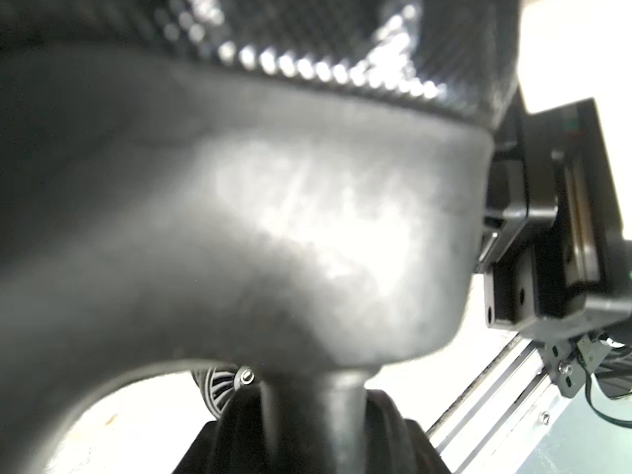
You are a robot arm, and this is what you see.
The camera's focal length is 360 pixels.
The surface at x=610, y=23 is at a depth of 2.5 inches.
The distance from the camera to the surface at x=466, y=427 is 12.2 inches.
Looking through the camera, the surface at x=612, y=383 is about 14.9 inches away.
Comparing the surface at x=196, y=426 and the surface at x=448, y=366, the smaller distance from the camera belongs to the surface at x=196, y=426.
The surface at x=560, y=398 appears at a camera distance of 14.0 inches.
